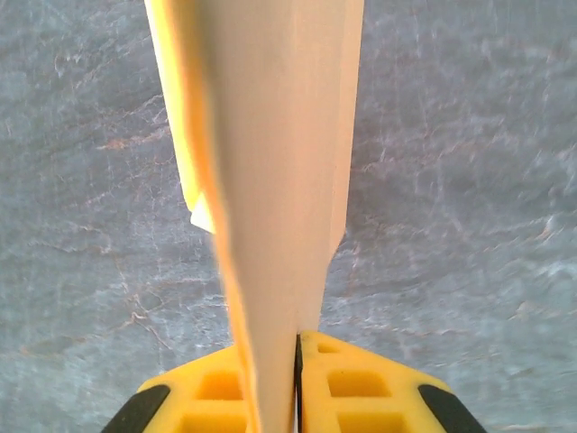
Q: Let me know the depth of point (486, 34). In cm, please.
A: 25.8cm
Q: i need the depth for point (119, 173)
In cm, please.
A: 33.1cm
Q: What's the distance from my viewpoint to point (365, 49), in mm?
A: 283mm
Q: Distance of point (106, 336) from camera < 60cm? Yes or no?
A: yes
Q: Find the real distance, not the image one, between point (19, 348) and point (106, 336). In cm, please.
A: 9.9cm
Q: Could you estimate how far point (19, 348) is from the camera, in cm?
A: 32.5cm
